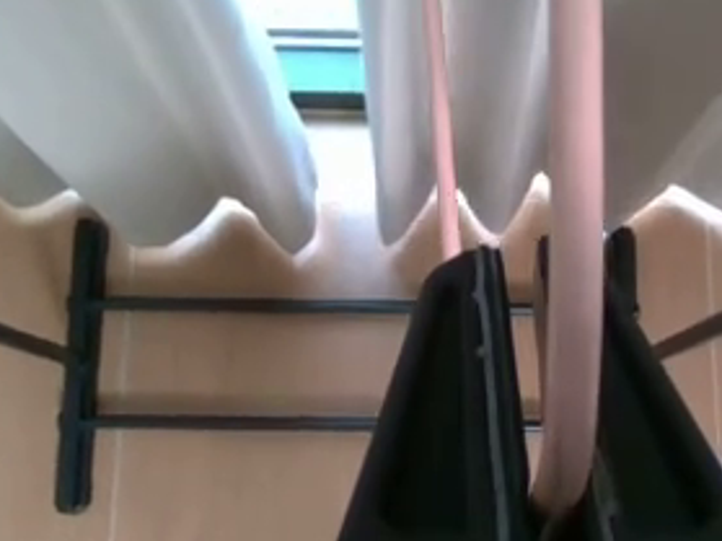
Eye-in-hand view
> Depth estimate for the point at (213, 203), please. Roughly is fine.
122 centimetres
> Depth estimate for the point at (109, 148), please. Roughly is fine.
95 centimetres
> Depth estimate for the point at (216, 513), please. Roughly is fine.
116 centimetres
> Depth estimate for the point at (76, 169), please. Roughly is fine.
94 centimetres
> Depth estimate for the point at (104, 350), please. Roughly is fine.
122 centimetres
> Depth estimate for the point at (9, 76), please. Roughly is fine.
76 centimetres
